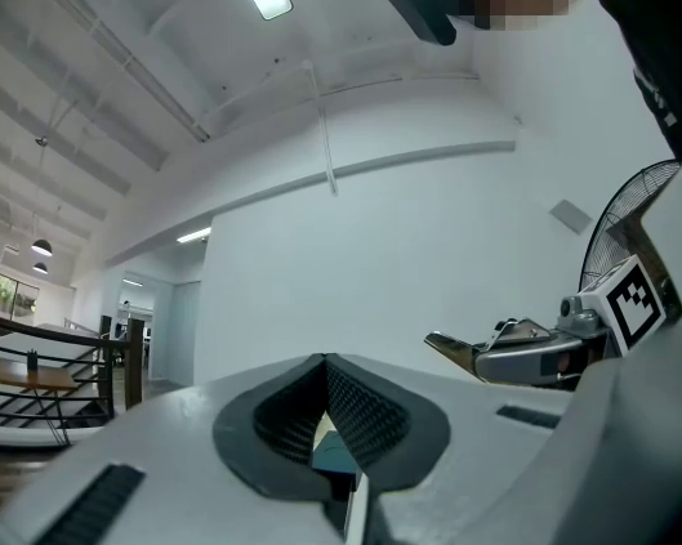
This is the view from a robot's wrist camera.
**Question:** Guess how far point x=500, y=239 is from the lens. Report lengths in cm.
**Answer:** Point x=500, y=239 sits about 86.2 centimeters away.

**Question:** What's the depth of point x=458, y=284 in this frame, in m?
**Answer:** It's 0.857 meters away.

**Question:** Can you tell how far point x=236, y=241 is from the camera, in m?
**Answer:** Around 1.235 meters.

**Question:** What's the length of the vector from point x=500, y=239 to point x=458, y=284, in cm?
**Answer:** They're about 35.3 centimeters apart.

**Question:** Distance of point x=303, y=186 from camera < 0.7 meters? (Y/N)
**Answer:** N.

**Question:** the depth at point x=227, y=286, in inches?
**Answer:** About 45.0 inches from the camera.

